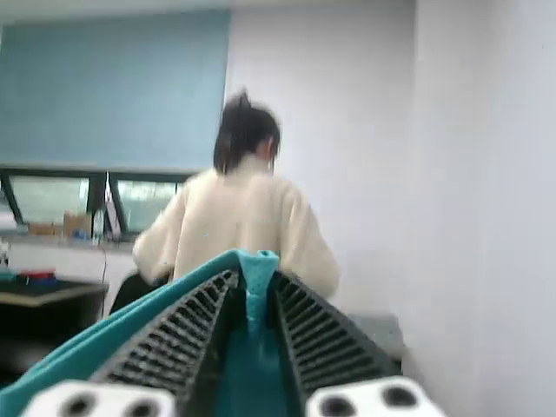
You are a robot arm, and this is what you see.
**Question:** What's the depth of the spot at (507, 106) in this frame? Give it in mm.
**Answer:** Approximately 1350mm.

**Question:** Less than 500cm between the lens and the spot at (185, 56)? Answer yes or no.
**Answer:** Yes

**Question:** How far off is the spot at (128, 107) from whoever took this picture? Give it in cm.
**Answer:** Approximately 215.2cm.

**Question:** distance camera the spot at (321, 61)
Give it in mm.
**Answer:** I'd say 1824mm.

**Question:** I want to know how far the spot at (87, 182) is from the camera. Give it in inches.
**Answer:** Maybe 85.1in.

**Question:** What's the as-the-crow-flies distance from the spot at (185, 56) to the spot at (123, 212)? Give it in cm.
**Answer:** Roughly 88.7cm.

